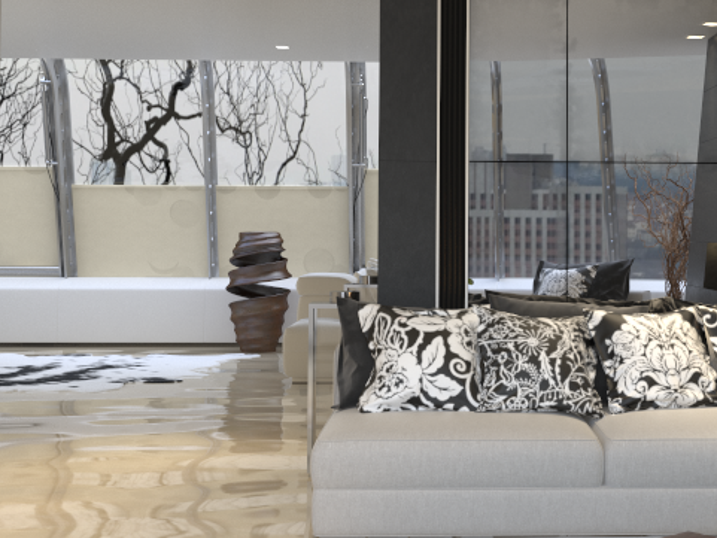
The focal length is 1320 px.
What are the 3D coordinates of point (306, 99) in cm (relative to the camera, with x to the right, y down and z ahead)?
(-56, -183, 1426)

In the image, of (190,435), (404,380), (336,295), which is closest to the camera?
(404,380)

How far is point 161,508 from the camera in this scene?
6.09 m

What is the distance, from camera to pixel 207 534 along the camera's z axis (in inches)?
219

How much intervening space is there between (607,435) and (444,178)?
1807 mm

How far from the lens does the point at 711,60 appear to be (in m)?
6.53

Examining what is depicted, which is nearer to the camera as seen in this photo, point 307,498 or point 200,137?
point 307,498

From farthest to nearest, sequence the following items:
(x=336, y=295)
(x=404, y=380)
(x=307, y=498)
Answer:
(x=336, y=295), (x=307, y=498), (x=404, y=380)

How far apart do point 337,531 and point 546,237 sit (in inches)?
79.9

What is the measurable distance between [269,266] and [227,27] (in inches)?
133

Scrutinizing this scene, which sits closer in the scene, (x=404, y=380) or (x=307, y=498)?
(x=404, y=380)

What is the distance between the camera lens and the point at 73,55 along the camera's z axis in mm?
12859

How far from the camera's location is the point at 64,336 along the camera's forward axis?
47.5 feet

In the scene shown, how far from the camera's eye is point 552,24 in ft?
21.6

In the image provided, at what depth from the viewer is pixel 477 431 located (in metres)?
5.34

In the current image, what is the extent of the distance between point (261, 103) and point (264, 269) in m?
1.91

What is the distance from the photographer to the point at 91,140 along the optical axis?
1455 cm

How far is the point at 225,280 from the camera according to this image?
14572mm

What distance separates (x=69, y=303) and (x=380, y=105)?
27.9 ft

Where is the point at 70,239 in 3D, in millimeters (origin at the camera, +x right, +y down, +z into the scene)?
(-3108, -340, 14830)

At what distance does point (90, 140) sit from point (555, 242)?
8.93 meters

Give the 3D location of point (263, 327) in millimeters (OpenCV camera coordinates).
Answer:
(-954, 582, 13688)
